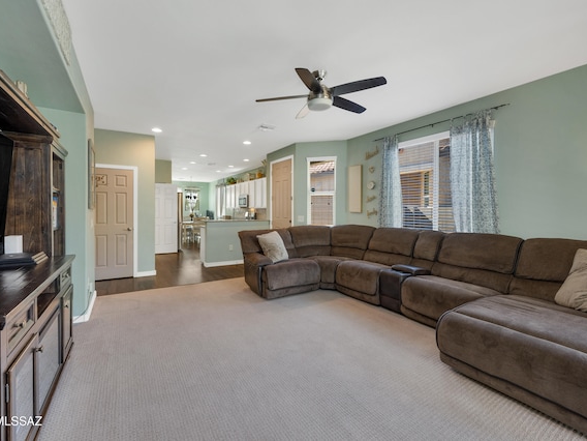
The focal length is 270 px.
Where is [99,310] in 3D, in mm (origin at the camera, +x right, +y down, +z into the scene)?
(-2434, 1119, 3310)

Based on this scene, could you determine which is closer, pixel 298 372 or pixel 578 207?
pixel 298 372

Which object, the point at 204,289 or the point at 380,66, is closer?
the point at 380,66

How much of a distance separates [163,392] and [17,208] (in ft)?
5.77

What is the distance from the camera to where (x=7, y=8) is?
4.74ft

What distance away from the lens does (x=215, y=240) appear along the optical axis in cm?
608

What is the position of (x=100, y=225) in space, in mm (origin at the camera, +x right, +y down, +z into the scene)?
(-3442, 82, 4707)

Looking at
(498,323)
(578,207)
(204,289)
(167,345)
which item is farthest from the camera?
(204,289)

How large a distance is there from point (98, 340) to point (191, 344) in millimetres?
926

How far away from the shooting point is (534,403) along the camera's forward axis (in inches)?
69.2

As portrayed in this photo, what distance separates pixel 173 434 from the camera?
1499mm

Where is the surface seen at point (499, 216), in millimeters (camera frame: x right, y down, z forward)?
(2600, -46, 3538)

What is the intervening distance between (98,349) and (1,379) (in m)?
1.60

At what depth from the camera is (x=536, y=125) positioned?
3.21 m

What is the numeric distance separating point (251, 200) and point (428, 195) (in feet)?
17.7

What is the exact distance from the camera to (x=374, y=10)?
1.97m

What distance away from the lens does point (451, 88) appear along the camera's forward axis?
335 centimetres

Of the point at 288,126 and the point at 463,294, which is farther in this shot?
the point at 288,126

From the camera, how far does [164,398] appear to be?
5.90 ft

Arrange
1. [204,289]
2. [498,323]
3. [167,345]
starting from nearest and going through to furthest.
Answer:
[498,323] → [167,345] → [204,289]

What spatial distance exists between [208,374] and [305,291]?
2172mm

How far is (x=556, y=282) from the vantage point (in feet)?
8.46

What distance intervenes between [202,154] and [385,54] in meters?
5.47
